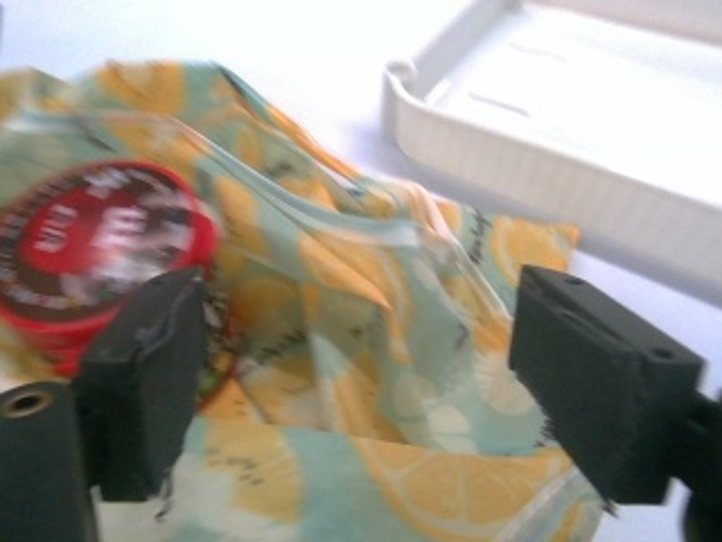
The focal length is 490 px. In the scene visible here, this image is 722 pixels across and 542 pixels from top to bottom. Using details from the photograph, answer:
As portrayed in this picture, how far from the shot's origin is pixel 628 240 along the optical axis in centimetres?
21.9

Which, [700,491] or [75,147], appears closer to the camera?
[700,491]

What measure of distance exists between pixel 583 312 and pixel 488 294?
10.9 centimetres

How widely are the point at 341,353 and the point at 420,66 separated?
17.6cm

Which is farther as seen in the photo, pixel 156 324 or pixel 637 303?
pixel 637 303

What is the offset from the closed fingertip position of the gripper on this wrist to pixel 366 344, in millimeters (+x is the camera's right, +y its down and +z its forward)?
(3, 17, 43)

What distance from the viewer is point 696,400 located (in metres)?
0.070

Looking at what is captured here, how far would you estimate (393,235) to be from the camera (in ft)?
0.533

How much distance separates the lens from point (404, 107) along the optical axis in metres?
0.235

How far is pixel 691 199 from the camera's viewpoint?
195 millimetres

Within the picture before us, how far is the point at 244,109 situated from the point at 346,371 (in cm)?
11.0

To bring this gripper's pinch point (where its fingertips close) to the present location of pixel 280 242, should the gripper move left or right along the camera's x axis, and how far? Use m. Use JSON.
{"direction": "left", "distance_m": 0.024}

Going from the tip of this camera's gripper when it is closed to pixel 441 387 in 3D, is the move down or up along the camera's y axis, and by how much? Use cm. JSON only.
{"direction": "down", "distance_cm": 3.3}

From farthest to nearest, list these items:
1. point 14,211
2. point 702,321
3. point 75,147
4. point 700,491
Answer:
point 702,321 > point 75,147 > point 14,211 > point 700,491

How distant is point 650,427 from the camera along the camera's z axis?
2.80 inches

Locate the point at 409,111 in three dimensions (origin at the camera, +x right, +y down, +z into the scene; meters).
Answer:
(0.022, -0.075, 0.235)

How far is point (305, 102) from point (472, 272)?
15.9 centimetres

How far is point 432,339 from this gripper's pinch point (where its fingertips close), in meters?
0.061

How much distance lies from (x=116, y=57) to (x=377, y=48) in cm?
17.9

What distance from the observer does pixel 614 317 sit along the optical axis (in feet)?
0.265

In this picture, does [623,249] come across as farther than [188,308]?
Yes

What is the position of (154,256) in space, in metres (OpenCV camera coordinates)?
(-0.056, -0.004, 0.129)

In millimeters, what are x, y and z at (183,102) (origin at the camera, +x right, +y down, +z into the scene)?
(-72, -68, 192)

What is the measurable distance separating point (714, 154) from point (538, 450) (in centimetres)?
20.1

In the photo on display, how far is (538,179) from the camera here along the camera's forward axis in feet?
0.727

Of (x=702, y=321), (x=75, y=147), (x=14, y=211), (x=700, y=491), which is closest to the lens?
(x=700, y=491)

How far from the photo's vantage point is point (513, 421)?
164 millimetres
